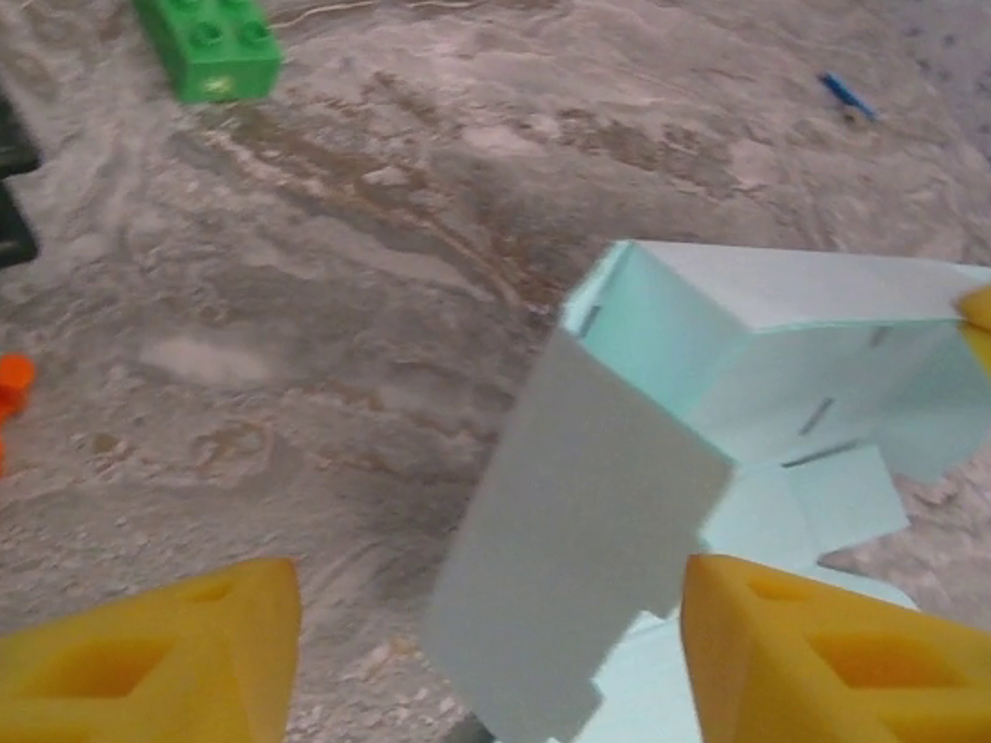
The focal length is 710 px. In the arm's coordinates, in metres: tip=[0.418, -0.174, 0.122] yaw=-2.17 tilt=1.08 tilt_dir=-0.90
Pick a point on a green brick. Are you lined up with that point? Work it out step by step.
Green brick: at (209, 31)
Going straight down, the gripper lands at: (282, 675)
Offset right in the image: about -0.056 m
Offset up in the image: about 0.175 m
Image right, in the arm's axes = (cos(yaw), sin(yaw)) = (cos(-2.17), sin(-2.17)) = (-0.564, -0.826)
Image up, in the arm's axes = (-sin(yaw), cos(yaw)) = (0.826, -0.564)
Move = offset right * image right + offset up * image up = -0.056 * (-0.564, -0.826) + 0.175 * (0.826, -0.564) = (0.176, -0.052) m
Goal = tip + move = (0.418, -0.174) + (0.176, -0.052) = (0.594, -0.226) m
Distance to move = sqrt(0.176^2 + (-0.052)^2) = 0.184 m
Lined up (within 0.02 m)? 0.184 >= 0.02, so no
